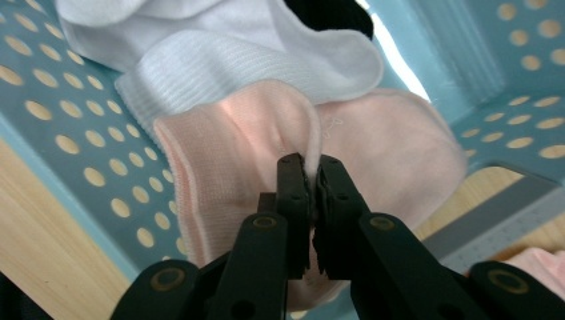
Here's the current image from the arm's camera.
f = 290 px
In this picture, how far from the camera is the spot at pixel x=200, y=66? Don't use digits. fifteen centimetres
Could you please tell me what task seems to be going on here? A gripper seems to be picking up or placing laundry at a basket.
Quick one: depth of the point at x=491, y=274? Don't use digits. six centimetres
The point at x=403, y=42 is how far from the camera? Don't use digits. seventeen centimetres
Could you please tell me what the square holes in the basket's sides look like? The holes are round, not square.
How much farther away does the point at x=189, y=46 sit than the point at x=25, y=58? Don't use digits. three centimetres
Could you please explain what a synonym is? A synonym is a word that means the same or nearly the same as another word.
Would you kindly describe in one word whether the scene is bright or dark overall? Bright
